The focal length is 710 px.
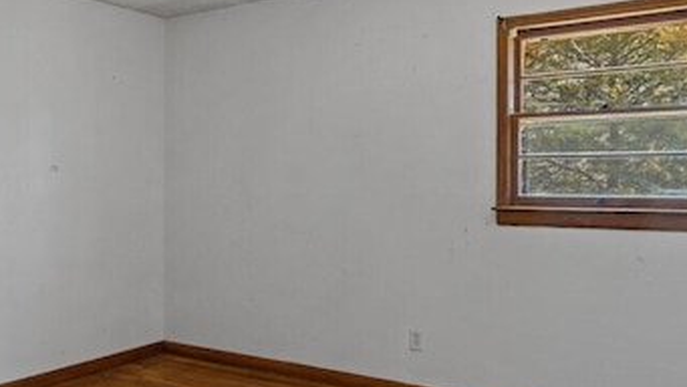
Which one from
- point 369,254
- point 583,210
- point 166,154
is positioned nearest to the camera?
point 583,210

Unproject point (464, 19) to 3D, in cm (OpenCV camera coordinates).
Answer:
(69, -101, 422)

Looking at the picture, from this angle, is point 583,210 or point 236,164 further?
point 236,164

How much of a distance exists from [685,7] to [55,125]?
12.2ft

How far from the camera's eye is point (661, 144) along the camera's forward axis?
374 centimetres

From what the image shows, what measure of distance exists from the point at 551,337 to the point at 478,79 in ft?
4.89

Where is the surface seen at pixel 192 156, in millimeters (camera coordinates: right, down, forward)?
(-1152, -283, 5310)

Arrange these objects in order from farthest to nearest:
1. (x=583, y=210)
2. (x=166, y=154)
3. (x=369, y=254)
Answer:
(x=166, y=154) > (x=369, y=254) > (x=583, y=210)

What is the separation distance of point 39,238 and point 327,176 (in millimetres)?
1924

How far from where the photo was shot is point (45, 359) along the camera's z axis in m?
4.46

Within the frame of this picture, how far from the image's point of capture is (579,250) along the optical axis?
392cm

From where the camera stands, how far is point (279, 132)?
194 inches

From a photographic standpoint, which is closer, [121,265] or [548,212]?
[548,212]

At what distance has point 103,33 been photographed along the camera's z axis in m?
4.90

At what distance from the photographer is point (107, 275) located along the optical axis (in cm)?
494

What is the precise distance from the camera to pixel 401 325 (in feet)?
14.7

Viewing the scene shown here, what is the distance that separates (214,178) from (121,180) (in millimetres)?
676

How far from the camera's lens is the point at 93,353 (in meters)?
4.81

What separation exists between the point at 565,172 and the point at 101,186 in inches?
120

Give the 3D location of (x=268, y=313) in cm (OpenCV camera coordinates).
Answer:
(-53, 84, 496)

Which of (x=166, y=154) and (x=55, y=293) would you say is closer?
(x=55, y=293)

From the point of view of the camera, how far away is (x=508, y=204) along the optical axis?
4115 millimetres

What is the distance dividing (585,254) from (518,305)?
464 millimetres
